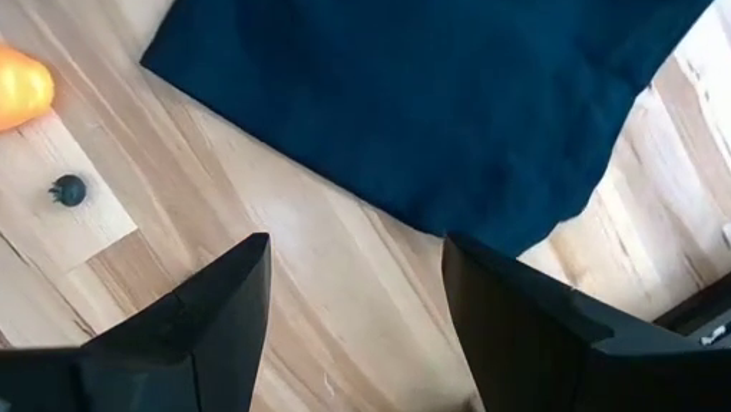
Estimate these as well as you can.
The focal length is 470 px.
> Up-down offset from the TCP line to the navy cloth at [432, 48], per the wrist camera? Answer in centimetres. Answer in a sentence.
In the end effector frame, the vertical misalignment between the approach axis and the navy cloth is 3.3cm up.
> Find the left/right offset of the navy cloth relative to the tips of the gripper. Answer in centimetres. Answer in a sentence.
Lining my fingers up with the navy cloth takes a sideways move of 4.4cm right.
